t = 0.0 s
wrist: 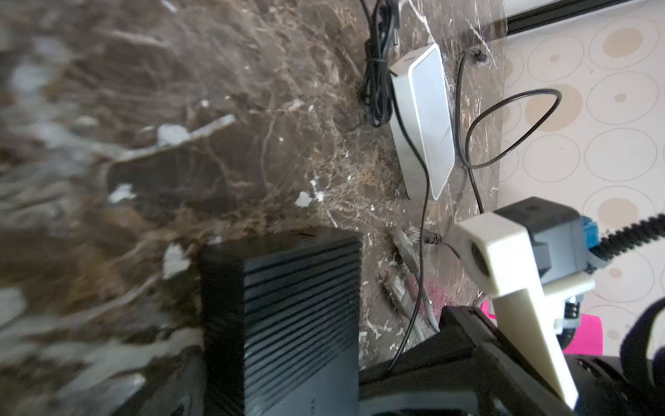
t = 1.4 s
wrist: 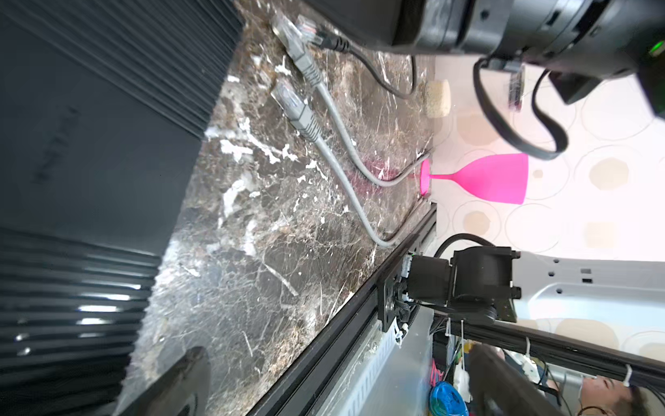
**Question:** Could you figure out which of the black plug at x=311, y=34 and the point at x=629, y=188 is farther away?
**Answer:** The point at x=629, y=188 is the farther one.

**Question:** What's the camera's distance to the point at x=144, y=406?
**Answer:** Looks like 6.8 cm.

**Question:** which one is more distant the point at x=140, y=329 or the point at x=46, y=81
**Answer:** I think the point at x=140, y=329.

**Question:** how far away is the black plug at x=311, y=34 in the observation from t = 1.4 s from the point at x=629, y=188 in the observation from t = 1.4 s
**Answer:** Around 67.4 cm.

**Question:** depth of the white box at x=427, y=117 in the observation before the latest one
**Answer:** It's 20.5 cm away.

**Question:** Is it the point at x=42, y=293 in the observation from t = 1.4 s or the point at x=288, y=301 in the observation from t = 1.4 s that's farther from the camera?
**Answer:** The point at x=288, y=301 in the observation from t = 1.4 s sits farther back.

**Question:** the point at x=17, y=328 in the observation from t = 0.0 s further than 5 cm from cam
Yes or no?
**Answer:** Yes

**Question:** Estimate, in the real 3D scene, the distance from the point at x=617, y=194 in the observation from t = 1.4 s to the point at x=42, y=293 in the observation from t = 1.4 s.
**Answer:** It's about 77.7 cm.

